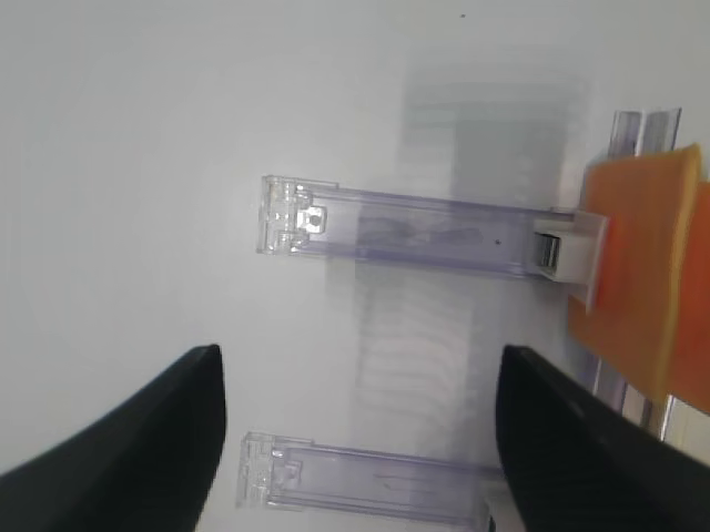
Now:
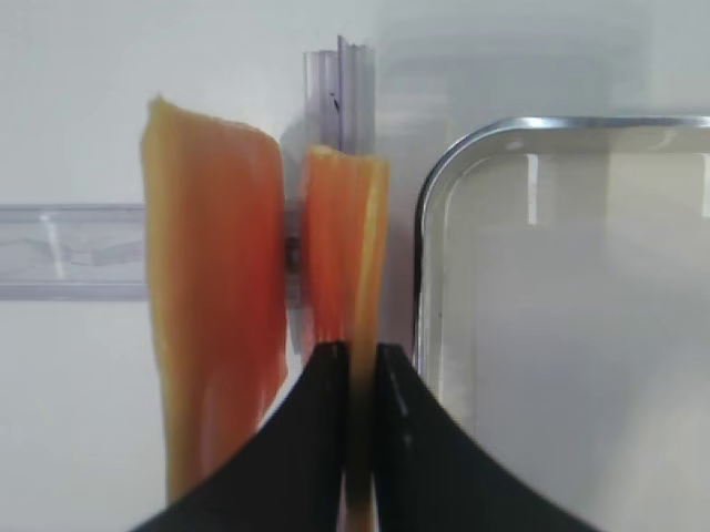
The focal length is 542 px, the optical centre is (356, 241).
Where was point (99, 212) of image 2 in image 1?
[436, 204]
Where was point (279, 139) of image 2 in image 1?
[582, 167]
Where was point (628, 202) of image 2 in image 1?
out of view
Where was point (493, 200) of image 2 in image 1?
out of view
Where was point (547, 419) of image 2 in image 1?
out of view
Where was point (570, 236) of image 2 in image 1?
out of view
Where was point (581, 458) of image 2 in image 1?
out of view
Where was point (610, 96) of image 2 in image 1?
out of view
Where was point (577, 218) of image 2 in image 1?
out of view
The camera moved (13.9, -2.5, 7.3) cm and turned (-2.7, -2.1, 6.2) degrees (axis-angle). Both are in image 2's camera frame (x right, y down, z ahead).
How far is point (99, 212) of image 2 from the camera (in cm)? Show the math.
In image 1: (436, 204)
Lens distortion: small
Without the rotation = (436, 204) rotated by (2.7, 2.1, -6.2) degrees = (451, 168)
Shift in x = 451 - 99 = 352 px
Pixels from centre = 451 - 356 = 95 px
Depth = (focal length · move right - pixels from centre · move ahead) / shift = (542 · 13.9 - 95 · 7.3) / 352 = (7533.8 - 693.5) / 352 = 6840.3 / 352 = 19.4 cm
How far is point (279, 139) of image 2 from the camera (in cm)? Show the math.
In image 1: (582, 167)
Lens distortion: small
Without the rotation = (582, 167) rotated by (2.7, 2.1, -6.2) degrees = (597, 114)
Shift in x = 597 - 279 = 318 px
Pixels from centre = 597 - 356 = 241 px
Depth = (focal length · move right - pixels from centre · move ahead) / shift = (542 · 13.9 - 241 · 7.3) / 318 = (7533.8 - 1759.3) / 318 = 5774.5 / 318 = 18.2 cm
